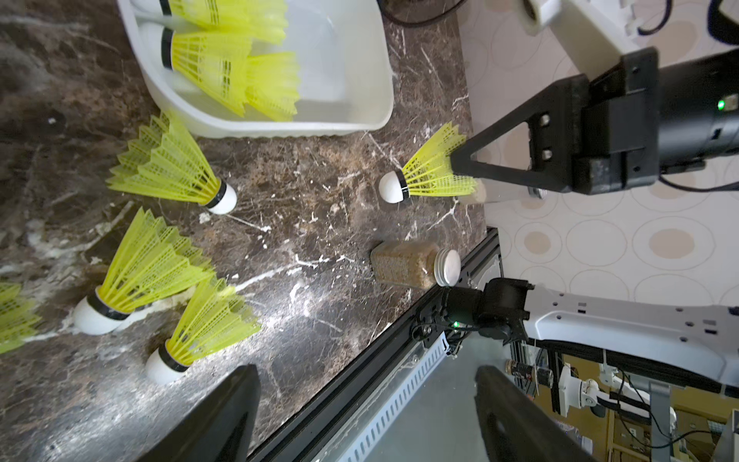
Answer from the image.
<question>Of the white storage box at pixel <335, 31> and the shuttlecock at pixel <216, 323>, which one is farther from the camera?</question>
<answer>the white storage box</answer>
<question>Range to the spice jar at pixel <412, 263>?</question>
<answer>12.6 inches</answer>
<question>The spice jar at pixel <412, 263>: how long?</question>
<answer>4.7 inches</answer>
